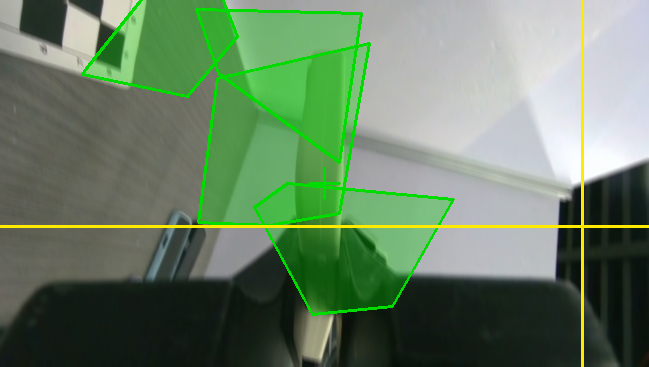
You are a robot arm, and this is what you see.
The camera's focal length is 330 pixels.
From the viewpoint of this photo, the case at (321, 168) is 0.094 metres away.
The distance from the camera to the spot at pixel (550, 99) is 0.640 metres.
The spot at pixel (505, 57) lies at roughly 0.568 metres from the camera.
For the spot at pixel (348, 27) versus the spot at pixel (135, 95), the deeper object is the spot at pixel (348, 27).
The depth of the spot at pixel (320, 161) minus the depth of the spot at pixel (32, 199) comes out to -0.194 metres.
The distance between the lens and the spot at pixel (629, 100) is 0.596 metres.
